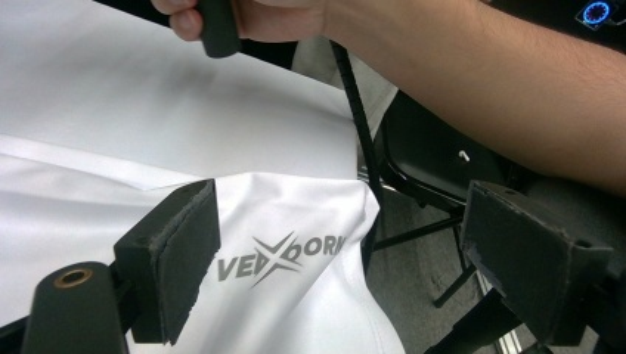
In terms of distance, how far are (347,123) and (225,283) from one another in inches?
7.40

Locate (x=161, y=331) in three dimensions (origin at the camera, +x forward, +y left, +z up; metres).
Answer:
(0.068, 0.032, -0.033)

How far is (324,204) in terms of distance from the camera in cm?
16.9

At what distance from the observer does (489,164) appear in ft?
2.697

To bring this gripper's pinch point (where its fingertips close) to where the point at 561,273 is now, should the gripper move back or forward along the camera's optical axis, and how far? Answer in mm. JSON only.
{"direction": "back", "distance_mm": 48}

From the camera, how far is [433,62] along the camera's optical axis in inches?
8.51

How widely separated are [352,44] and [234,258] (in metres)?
0.170

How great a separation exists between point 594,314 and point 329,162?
0.612 ft

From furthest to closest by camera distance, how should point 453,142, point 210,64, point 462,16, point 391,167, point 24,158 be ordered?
point 453,142 → point 391,167 → point 210,64 → point 462,16 → point 24,158

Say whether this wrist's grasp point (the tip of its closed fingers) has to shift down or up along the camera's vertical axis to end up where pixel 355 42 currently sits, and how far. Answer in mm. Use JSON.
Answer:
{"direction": "up", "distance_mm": 104}

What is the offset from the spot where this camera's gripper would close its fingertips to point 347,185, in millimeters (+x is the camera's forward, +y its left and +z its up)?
(67, -10, 3)

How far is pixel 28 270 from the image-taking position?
12.1 centimetres

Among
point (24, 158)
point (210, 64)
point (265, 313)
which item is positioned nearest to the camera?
point (265, 313)

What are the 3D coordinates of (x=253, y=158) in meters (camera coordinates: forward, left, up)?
(0.215, 0.040, 0.013)

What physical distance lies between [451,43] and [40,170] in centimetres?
24.1

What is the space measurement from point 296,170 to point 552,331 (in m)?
0.172

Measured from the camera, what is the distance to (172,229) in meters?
0.071

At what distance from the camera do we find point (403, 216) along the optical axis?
1168mm

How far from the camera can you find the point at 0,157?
5.93 inches

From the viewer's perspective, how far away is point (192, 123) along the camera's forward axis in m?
0.216

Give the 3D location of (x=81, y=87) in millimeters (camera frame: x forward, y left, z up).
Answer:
(201, 146, 57)

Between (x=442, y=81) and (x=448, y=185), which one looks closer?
(x=442, y=81)

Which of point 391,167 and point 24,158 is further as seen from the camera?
point 391,167

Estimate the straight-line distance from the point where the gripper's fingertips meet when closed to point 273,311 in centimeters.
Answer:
5.6

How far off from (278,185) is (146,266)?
0.108 metres

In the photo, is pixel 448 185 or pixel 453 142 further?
pixel 453 142

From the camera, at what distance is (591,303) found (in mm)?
64
